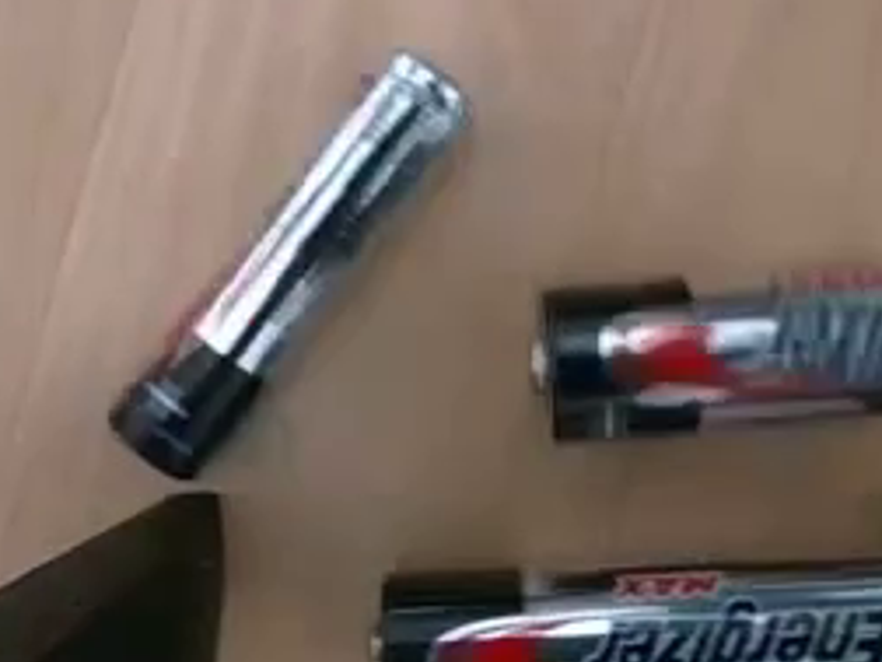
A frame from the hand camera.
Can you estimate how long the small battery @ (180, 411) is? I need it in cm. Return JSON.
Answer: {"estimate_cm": 4.4}
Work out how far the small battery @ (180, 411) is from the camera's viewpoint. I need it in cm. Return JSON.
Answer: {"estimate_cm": 10.2}
